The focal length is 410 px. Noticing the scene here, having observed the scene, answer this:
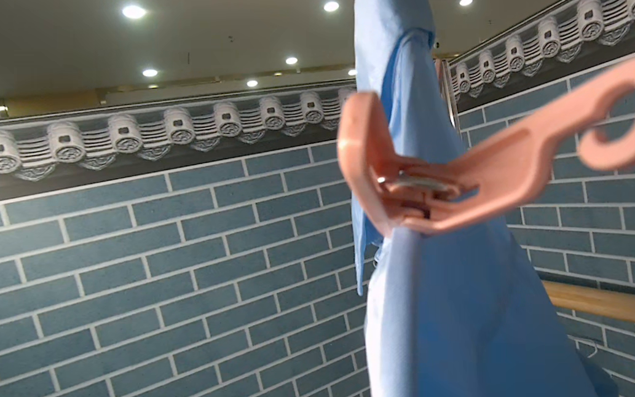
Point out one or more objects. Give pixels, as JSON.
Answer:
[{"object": "pale blue shirt", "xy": [488, 375]}, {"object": "salmon clothespin", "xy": [442, 177]}]

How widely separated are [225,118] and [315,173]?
0.185m

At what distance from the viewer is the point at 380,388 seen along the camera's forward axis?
75 millimetres

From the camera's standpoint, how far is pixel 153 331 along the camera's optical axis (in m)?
0.746

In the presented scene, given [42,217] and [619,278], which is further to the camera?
[42,217]

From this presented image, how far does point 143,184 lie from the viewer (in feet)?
2.430

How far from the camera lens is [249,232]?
2.591 feet

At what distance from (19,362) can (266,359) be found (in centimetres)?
36.0

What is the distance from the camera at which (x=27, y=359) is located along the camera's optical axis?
2.293 ft

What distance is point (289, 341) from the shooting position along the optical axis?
2.666 feet

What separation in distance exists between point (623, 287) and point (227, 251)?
676mm

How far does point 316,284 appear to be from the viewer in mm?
827

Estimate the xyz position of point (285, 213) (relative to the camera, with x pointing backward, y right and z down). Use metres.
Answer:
(-0.810, -0.052, 0.029)

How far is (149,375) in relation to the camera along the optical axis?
744mm

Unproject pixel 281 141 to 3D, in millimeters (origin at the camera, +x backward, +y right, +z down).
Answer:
(-805, -58, -97)

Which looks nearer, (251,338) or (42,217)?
(42,217)

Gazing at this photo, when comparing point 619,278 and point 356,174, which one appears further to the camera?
point 619,278

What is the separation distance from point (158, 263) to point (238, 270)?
0.127 meters
